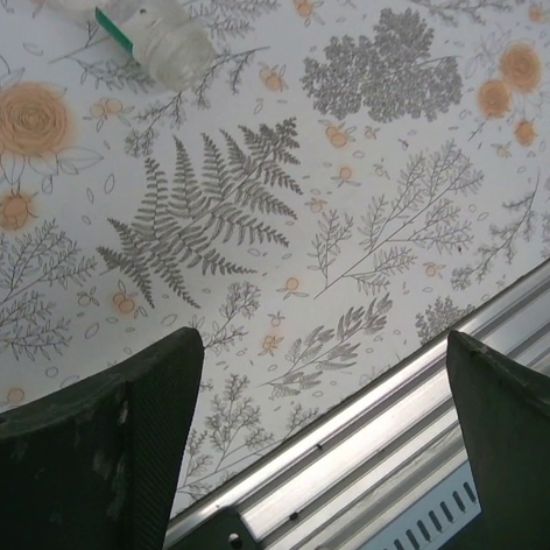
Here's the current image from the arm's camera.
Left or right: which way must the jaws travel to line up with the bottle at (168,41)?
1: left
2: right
1
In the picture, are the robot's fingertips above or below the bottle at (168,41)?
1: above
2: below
2
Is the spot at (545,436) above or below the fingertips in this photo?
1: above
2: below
2
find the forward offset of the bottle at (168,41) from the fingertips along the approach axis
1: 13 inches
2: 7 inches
2
